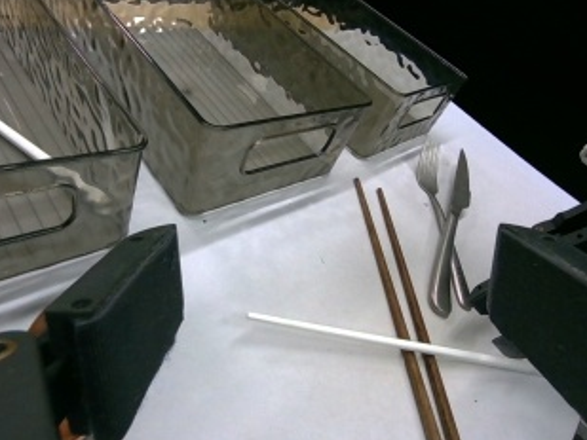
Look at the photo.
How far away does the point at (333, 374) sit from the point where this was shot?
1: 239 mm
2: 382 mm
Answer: 1
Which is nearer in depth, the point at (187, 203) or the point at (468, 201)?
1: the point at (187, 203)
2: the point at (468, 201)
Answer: 1
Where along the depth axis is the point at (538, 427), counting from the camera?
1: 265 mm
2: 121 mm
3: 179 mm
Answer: 1
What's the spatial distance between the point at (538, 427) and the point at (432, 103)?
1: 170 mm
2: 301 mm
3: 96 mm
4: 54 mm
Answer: 2
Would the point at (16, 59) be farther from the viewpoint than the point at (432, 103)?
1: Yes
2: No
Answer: 2
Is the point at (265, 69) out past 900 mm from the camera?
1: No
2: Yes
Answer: 1
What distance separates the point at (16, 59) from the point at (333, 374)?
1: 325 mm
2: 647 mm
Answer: 1
